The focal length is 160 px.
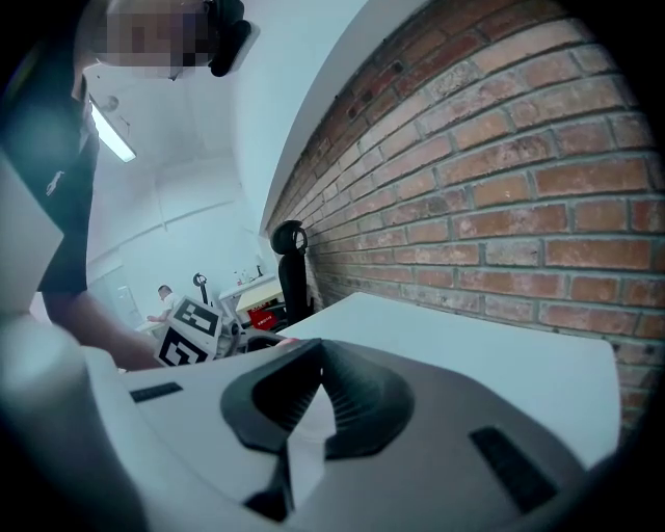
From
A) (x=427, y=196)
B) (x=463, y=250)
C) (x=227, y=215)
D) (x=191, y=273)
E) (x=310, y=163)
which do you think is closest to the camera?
(x=463, y=250)

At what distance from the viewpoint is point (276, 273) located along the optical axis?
235.7 centimetres

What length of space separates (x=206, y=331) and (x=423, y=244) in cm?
45.3

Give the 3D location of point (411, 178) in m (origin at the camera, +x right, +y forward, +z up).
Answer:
(0.193, 0.319, 0.205)

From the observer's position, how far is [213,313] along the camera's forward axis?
180 mm

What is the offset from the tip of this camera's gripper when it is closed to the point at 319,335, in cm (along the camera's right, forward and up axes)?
(-2.6, 35.7, -16.5)

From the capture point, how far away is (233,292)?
5.583 ft

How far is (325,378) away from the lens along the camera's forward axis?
95 mm

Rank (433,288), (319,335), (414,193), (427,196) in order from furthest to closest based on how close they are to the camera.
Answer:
(319,335) → (433,288) → (414,193) → (427,196)

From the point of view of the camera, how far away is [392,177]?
362 mm

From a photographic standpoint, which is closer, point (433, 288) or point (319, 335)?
point (433, 288)

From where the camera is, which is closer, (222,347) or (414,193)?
(222,347)

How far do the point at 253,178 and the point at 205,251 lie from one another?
4.779 feet

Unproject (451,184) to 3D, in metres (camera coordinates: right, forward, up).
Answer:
(0.245, 0.250, 0.163)

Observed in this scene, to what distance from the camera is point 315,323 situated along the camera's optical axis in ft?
1.764

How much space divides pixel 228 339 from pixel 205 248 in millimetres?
2420

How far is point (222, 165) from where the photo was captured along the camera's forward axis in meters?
1.997

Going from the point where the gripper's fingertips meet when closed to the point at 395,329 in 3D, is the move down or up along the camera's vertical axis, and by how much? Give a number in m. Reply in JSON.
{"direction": "down", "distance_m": 0.116}

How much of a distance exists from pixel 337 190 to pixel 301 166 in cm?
31.5

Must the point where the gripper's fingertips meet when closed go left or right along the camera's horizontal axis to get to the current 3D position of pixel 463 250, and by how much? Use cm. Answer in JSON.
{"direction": "right", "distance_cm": 29.3}

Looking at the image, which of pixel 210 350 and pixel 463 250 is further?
pixel 463 250

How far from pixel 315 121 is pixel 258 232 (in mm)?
1895

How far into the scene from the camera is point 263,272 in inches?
90.42

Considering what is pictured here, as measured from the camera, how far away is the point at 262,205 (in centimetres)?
120.1

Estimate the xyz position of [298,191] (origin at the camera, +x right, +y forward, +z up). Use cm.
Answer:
(-18.3, 85.8, 42.9)

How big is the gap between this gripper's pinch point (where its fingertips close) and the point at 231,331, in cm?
15.7

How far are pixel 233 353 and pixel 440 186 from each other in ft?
1.563
